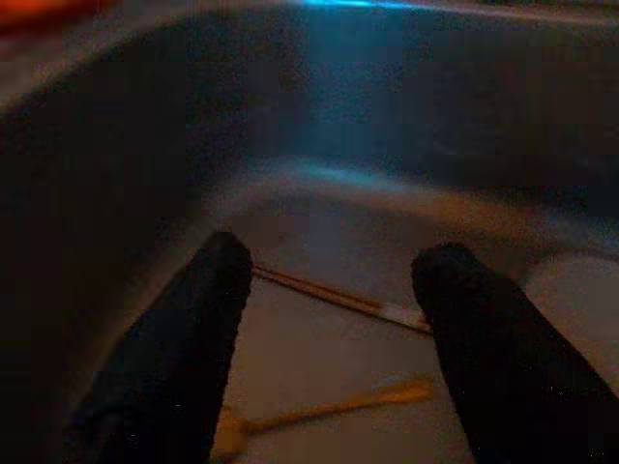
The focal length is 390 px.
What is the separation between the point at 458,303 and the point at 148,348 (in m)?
0.060

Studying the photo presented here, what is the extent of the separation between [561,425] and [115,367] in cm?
6.6

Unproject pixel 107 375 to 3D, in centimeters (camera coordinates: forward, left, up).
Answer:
(5.6, 3.0, -2.3)

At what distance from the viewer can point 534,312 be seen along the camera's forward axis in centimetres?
6.8

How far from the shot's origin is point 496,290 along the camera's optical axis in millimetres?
74

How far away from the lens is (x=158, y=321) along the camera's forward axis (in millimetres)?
64

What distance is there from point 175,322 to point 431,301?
59mm

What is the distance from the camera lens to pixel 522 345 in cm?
6.3

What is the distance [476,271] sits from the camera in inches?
3.18

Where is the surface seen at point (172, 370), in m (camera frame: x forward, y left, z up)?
(0.058, 0.021, -0.023)

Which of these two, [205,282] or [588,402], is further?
[205,282]

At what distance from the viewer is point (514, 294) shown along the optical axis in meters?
0.072

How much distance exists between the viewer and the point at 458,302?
80mm

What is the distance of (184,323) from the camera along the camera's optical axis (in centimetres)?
6.5

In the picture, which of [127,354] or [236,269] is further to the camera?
[236,269]

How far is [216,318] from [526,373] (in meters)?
0.054

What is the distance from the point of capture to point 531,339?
63 millimetres

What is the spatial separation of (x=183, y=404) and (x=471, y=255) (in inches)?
2.64

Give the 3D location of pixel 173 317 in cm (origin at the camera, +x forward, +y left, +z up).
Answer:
(6.6, 2.4, -1.6)

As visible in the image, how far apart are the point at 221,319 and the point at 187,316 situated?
1.2 centimetres

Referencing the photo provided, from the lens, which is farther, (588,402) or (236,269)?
(236,269)
